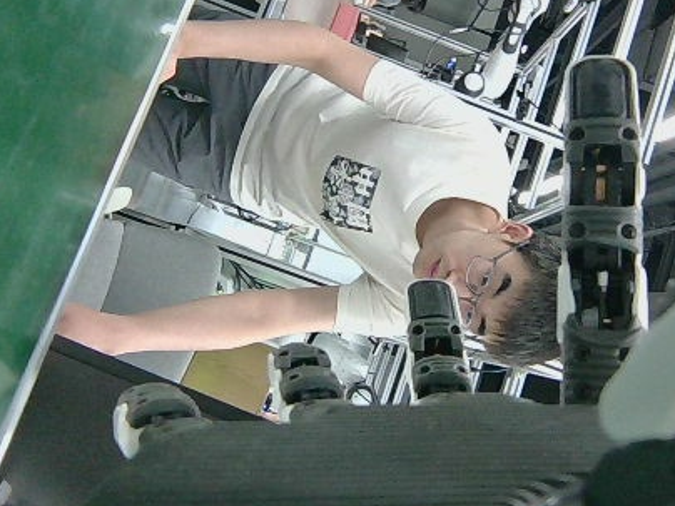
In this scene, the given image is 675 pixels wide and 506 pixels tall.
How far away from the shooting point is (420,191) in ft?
4.404

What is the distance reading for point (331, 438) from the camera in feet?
0.352

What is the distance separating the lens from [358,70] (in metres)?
1.358

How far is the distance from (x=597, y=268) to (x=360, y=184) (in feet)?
4.089

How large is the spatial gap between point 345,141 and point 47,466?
993 mm

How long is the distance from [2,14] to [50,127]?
1.44 inches

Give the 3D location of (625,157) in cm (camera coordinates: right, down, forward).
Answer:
(7.0, -2.3, 18.3)

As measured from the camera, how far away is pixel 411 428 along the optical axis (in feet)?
0.380

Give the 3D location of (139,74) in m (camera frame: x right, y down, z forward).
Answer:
(-0.049, -0.045, 0.195)

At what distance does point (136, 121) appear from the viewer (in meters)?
0.210

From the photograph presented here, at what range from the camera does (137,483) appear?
9.1cm

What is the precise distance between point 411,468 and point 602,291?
0.102 meters

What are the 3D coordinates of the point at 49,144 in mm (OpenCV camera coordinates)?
(-58, -22, 158)

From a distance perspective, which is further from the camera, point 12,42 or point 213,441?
point 12,42

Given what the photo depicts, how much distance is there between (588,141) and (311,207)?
137.6 cm

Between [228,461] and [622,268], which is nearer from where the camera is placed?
[228,461]

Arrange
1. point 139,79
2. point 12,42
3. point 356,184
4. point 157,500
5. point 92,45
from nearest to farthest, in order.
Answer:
1. point 157,500
2. point 12,42
3. point 92,45
4. point 139,79
5. point 356,184

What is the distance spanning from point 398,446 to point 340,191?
135.7 centimetres

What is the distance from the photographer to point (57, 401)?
1.604ft

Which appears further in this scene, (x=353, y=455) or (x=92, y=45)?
(x=92, y=45)

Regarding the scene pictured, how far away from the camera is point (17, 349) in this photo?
0.618 ft

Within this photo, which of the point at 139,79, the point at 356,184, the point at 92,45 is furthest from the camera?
the point at 356,184

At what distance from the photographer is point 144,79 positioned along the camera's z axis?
0.201 metres
